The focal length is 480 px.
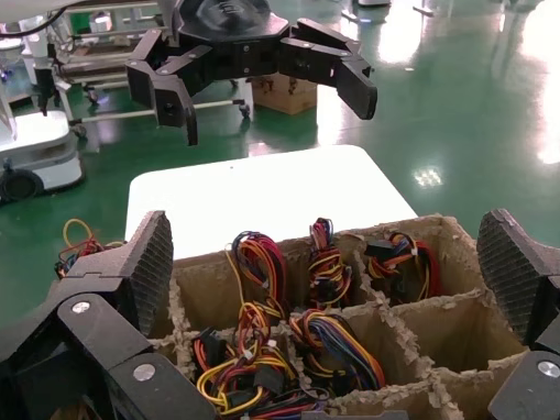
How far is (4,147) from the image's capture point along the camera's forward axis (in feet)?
7.27

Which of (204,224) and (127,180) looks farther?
(127,180)

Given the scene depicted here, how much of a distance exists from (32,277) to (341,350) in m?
1.87

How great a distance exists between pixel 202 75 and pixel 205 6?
0.05 m

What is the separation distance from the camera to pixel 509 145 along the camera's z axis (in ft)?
8.88

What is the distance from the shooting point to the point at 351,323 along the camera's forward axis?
42.5 cm

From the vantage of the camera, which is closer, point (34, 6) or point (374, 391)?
point (374, 391)

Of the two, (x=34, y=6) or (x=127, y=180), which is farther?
(x=127, y=180)

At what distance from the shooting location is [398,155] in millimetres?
2664

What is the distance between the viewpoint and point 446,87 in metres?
3.50

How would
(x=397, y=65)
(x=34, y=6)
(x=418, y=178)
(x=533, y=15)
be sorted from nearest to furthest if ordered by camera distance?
(x=34, y=6)
(x=418, y=178)
(x=397, y=65)
(x=533, y=15)

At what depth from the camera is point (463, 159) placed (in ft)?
8.54

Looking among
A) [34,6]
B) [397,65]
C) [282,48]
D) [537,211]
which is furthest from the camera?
[397,65]

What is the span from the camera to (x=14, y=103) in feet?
11.44

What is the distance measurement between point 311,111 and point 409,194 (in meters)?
1.14

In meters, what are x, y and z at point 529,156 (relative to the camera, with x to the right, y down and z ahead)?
(1.382, -0.295, 2.602)

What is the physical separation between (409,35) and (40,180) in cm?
369.7

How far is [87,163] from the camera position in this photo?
2726mm

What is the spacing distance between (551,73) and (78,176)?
3492mm

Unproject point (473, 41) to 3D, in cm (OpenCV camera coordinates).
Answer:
(181.8, -158.6, 440.5)

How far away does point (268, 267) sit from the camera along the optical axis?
45.4cm

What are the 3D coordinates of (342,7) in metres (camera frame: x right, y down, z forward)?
(0.763, -2.467, 5.740)

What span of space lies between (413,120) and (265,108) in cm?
98.8
